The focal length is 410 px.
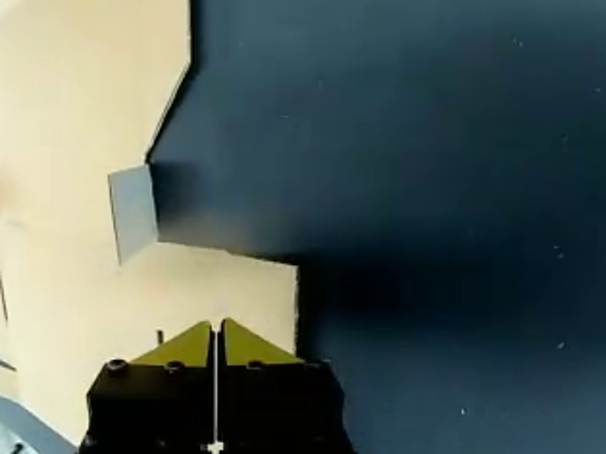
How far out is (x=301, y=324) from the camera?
16.2cm

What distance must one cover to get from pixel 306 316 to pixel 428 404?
0.204 ft

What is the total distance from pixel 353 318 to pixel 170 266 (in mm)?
90

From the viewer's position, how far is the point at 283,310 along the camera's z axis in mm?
159

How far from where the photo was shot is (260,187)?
0.161m

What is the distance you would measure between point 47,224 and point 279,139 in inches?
6.94

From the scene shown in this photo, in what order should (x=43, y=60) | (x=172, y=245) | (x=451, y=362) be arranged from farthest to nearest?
(x=43, y=60) → (x=172, y=245) → (x=451, y=362)

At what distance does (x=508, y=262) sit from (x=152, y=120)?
0.163 meters

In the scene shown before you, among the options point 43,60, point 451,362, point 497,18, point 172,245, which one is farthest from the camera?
point 43,60

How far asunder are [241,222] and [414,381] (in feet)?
0.315

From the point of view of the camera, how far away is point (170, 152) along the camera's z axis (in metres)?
0.178

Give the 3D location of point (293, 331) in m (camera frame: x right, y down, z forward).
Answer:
(-0.003, 0.042, 0.159)

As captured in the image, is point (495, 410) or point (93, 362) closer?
point (495, 410)

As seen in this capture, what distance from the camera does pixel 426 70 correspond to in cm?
12.9

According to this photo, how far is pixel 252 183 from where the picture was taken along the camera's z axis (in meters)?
0.162

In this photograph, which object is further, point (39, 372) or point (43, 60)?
point (39, 372)

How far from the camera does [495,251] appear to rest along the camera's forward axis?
129 millimetres

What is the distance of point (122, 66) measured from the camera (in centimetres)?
18.2

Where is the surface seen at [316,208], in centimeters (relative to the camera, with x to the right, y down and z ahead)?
(0.5, -0.7, 15.3)

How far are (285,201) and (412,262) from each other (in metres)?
0.054

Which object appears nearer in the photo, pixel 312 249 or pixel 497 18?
pixel 497 18

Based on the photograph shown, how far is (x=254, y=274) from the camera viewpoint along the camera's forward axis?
16.3 centimetres

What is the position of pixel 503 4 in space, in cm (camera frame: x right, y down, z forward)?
(7.4, -7.2, 11.3)
